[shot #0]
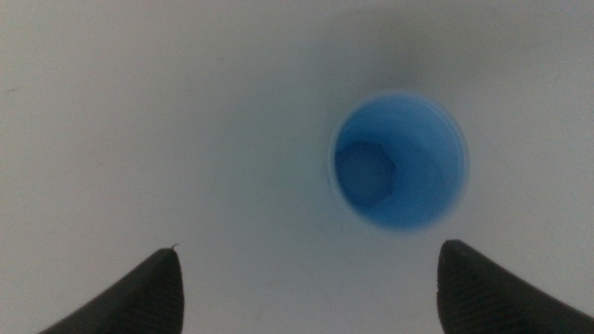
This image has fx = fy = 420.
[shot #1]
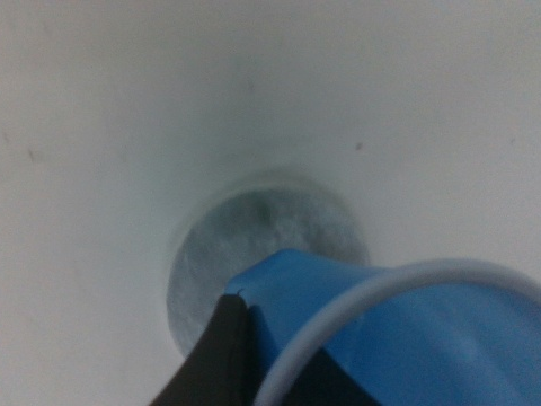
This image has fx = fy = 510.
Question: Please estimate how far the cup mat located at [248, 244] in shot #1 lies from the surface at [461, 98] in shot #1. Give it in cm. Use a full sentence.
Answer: The direct distance between the cup mat located at [248, 244] in shot #1 and the surface at [461, 98] in shot #1 works out to 10.8 centimeters.

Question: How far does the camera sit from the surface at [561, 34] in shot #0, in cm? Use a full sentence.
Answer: Measured from the camera, the surface at [561, 34] in shot #0 is 30.1 centimeters away.

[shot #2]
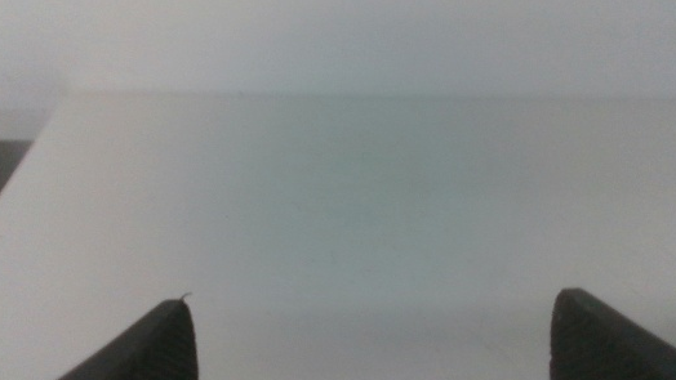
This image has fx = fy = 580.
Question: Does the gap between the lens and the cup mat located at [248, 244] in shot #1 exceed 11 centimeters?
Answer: yes

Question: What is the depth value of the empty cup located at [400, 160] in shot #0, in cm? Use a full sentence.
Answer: The z-distance from the camera to the empty cup located at [400, 160] in shot #0 is 27.2 centimeters.

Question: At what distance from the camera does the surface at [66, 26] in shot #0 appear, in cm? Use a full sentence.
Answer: Measured from the camera, the surface at [66, 26] in shot #0 is 27.7 centimeters away.

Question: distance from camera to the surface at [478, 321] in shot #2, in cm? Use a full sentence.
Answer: Seen from the camera, the surface at [478, 321] in shot #2 lies at a depth of 35.8 centimeters.

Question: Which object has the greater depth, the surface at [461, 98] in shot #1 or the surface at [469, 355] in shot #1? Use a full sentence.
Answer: Measured from the camera, the farther of the surface at [461, 98] in shot #1 and the surface at [469, 355] in shot #1 is the surface at [461, 98] in shot #1.

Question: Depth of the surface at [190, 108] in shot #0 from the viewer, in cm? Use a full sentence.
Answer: The distance from the camera to the surface at [190, 108] in shot #0 is 27.6 centimeters.

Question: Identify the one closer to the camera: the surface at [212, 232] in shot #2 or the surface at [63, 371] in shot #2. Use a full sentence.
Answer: Looking at the surface at [212, 232] in shot #2 and the surface at [63, 371] in shot #2, what sits nearer the lens is the surface at [63, 371] in shot #2.

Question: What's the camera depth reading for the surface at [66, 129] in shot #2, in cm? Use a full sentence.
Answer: Along the camera's viewing axis, the surface at [66, 129] in shot #2 is 55.1 centimeters out.

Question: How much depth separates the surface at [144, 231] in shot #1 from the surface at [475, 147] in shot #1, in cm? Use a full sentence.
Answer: The range offset of the surface at [475, 147] in shot #1 beyond the surface at [144, 231] in shot #1 is 2.9 centimeters.

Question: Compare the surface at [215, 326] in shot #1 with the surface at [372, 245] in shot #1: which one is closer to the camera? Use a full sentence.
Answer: In the comparison between the surface at [215, 326] in shot #1 and the surface at [372, 245] in shot #1, the closer to the camera is the surface at [215, 326] in shot #1.

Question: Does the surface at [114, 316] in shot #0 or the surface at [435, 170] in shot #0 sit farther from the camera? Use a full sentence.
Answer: Of the surface at [114, 316] in shot #0 and the surface at [435, 170] in shot #0, the more distant from the viewpoint is the surface at [435, 170] in shot #0.

